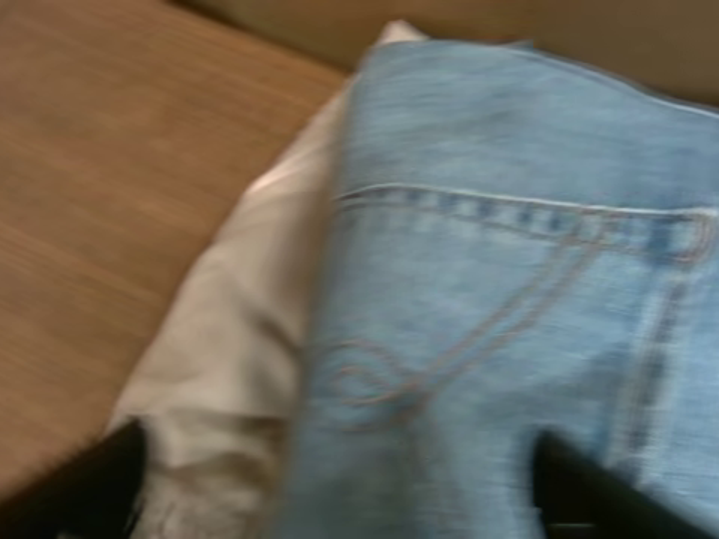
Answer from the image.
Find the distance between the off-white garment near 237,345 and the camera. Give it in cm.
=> 19.0 centimetres.
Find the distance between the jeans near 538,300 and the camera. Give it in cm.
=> 16.1 centimetres.
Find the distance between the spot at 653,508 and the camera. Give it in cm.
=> 6.3 centimetres.
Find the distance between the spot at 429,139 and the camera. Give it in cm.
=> 16.9 centimetres.
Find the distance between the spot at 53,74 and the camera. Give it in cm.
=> 27.7 centimetres.
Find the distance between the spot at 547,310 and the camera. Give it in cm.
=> 16.0 centimetres.
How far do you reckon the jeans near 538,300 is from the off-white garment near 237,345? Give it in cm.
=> 11.2 centimetres.
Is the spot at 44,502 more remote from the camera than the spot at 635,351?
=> No.
